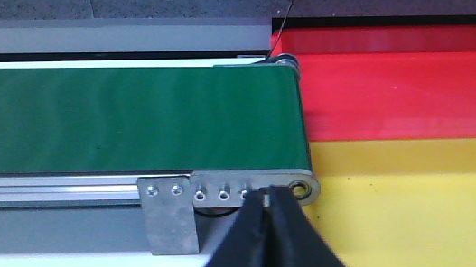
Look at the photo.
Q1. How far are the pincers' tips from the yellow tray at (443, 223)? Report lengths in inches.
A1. 10.1 inches.

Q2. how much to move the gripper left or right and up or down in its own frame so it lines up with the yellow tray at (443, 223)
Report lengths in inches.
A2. 5.0 inches right; 5.1 inches down.

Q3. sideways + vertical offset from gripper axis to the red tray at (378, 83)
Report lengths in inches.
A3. 5.0 inches right; 3.6 inches down.

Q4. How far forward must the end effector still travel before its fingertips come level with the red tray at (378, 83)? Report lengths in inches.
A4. 15.7 inches.

